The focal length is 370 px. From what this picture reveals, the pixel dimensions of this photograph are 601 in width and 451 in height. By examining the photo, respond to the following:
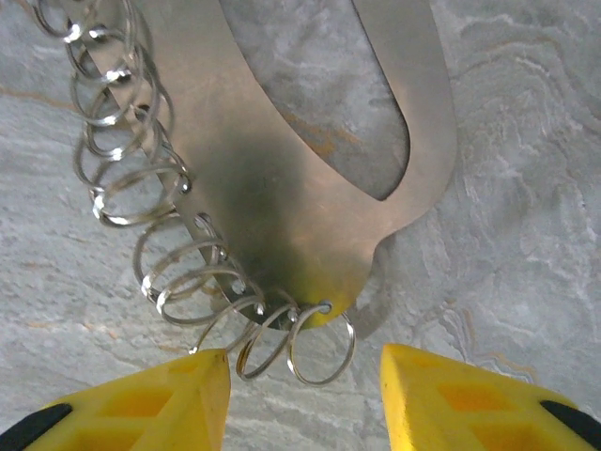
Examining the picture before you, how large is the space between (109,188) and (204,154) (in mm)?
26

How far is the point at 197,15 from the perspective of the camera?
9.0cm

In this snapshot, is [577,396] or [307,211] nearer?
[307,211]

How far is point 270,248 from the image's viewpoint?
4.01 inches

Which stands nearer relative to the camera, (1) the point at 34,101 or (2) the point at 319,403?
(1) the point at 34,101

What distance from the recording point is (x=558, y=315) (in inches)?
4.60

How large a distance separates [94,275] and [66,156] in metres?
0.03

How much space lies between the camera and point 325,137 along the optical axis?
0.325 feet

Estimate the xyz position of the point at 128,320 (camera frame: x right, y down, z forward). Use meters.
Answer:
(-0.048, 0.026, 0.101)

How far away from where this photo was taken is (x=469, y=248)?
4.30 inches

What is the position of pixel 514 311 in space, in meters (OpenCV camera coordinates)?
(0.067, 0.027, 0.115)

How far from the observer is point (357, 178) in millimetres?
102

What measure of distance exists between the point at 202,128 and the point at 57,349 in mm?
72

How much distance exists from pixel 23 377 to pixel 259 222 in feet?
0.25

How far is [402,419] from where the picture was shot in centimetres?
7.7

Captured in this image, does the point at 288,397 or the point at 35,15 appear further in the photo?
the point at 288,397

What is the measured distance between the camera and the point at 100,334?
0.329 feet
